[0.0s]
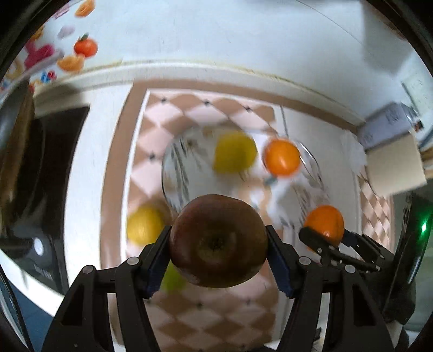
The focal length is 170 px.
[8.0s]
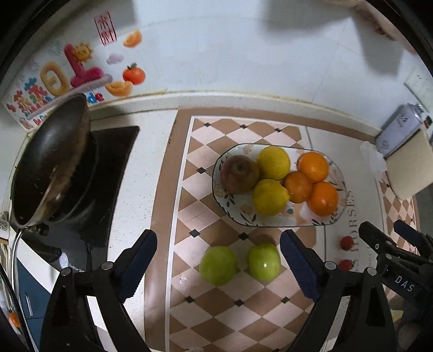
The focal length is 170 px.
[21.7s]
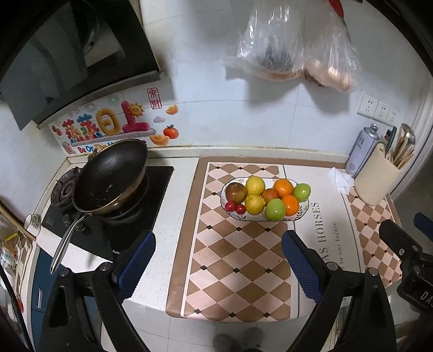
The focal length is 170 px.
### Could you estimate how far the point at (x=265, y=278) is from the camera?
~34.8 cm.

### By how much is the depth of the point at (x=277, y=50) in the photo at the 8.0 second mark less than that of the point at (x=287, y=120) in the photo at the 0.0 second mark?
8.6 cm.

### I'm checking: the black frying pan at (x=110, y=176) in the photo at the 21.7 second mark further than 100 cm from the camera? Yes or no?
No.

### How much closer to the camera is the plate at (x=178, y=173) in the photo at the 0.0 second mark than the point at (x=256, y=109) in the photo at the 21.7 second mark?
24.4 cm.

